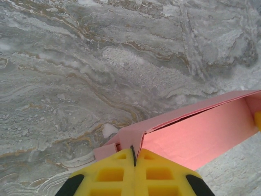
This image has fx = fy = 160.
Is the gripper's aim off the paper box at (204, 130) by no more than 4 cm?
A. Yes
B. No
B
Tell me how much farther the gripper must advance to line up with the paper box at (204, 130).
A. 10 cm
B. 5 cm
B
